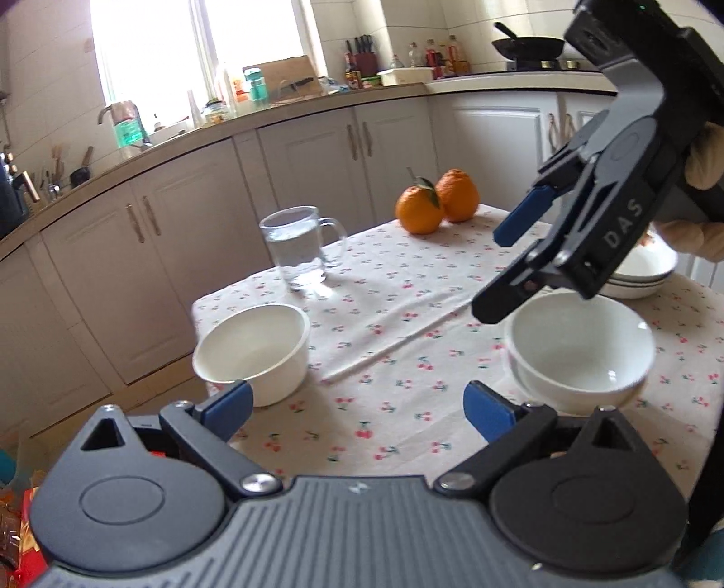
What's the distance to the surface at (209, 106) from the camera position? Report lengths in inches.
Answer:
47 inches.
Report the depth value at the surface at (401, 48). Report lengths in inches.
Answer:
51 inches.
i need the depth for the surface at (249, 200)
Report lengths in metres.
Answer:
1.09 metres.
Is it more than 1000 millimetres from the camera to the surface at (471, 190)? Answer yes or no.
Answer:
No.
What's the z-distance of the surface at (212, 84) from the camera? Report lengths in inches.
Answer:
50 inches.
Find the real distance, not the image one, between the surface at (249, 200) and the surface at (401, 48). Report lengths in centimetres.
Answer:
110 centimetres.
